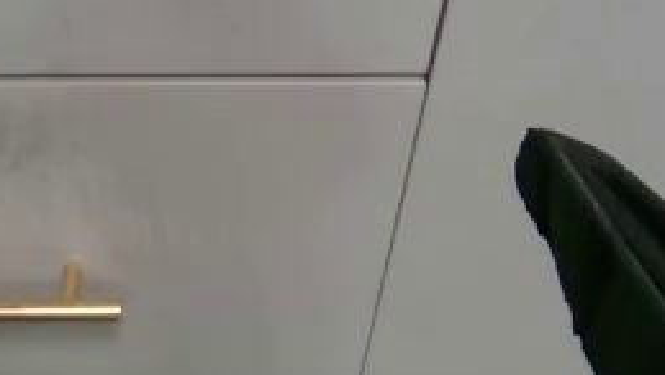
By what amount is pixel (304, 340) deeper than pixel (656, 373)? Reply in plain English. How much farther pixel (304, 340) is than pixel (656, 373) from the camera: 398mm.
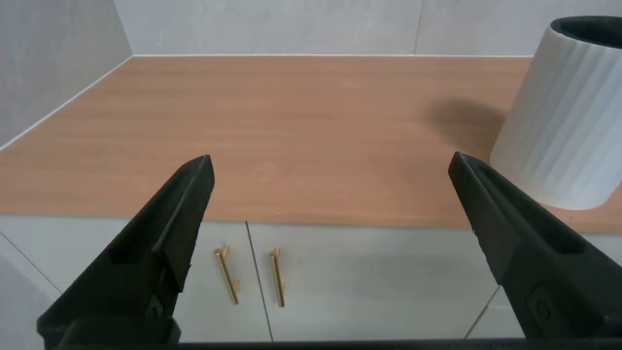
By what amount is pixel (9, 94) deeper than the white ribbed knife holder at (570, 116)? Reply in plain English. How much farther pixel (9, 94) is than the white ribbed knife holder at (570, 116) from the camera: 205mm.
